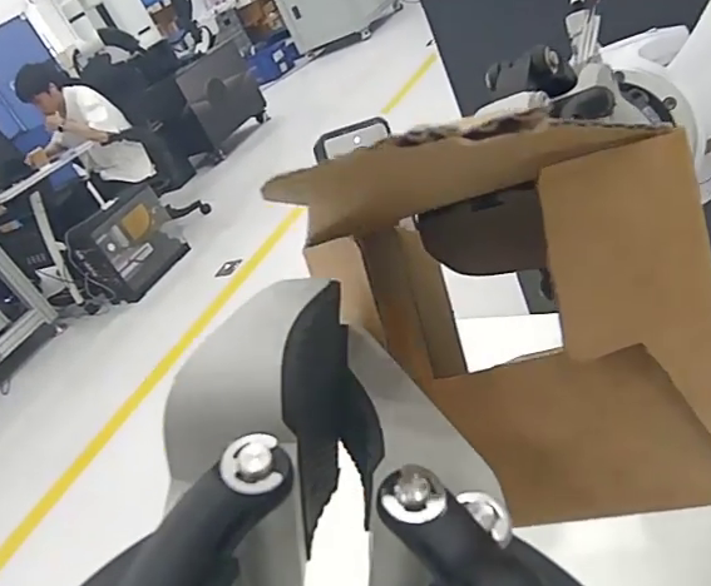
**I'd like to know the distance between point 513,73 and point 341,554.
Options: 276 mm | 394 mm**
394 mm

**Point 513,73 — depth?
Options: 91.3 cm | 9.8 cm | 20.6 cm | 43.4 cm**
20.6 cm

